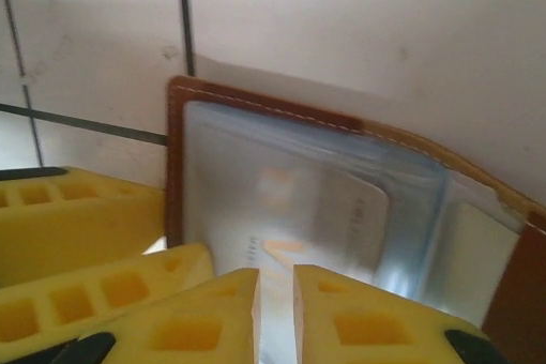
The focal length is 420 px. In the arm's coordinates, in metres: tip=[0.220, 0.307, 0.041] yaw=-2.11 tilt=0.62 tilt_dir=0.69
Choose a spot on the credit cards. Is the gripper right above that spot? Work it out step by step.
Credit cards: pixel (348, 213)
Spot straight below the gripper: (313, 253)
Error right in the image: about 0.009 m
Error up in the image: about 0.012 m
Image right, in the arm's axes = (cos(yaw), sin(yaw)) = (cos(-2.11), sin(-2.11)) = (-0.513, -0.858)
Image up, in the arm's axes = (-sin(yaw), cos(yaw)) = (0.858, -0.513)
Move = error right * image right + error up * image up = 0.009 * (-0.513, -0.858) + 0.012 * (0.858, -0.513) = (0.006, -0.014) m
Goal = tip + move = (0.220, 0.307) + (0.006, -0.014) = (0.226, 0.293) m
Length of the move = sqrt(0.006^2 + (-0.014)^2) = 0.015 m
Lined up (within 0.02 m)? 0.015 < 0.02, so yes
